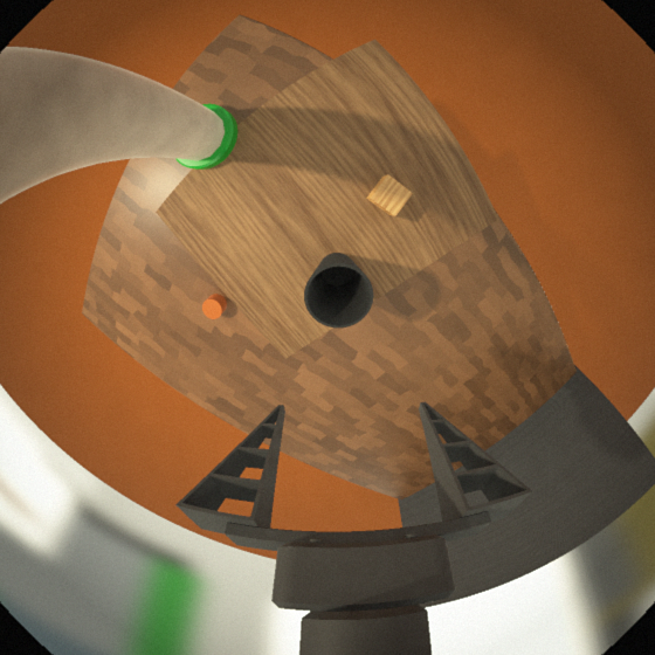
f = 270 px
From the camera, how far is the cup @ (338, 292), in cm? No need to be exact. 33 centimetres
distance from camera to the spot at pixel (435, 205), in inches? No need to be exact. 12 inches
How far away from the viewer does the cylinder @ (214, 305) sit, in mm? 348 millimetres
